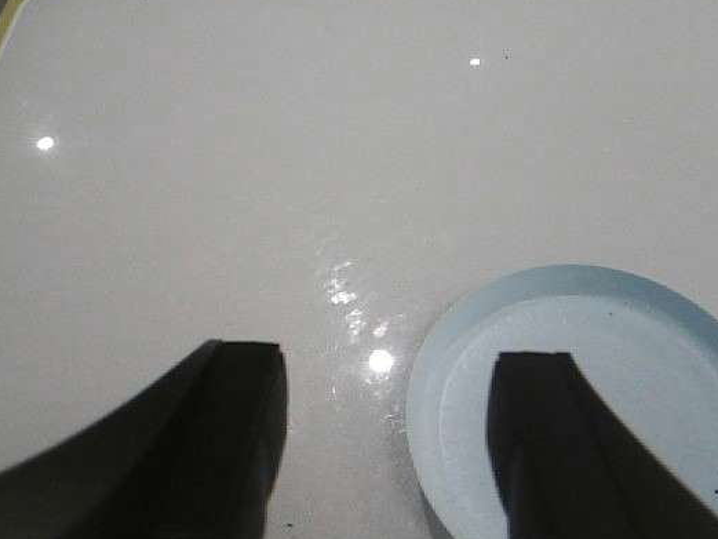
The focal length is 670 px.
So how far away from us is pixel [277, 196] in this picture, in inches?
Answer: About 19.6 inches.
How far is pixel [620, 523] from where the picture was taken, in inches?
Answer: About 3.1 inches.
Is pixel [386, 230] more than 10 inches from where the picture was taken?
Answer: Yep.
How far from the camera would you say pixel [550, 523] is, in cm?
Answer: About 7.9 centimetres.
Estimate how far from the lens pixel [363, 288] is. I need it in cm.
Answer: About 43.6 centimetres.
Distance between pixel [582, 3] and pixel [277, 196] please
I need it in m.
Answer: About 0.327 metres.
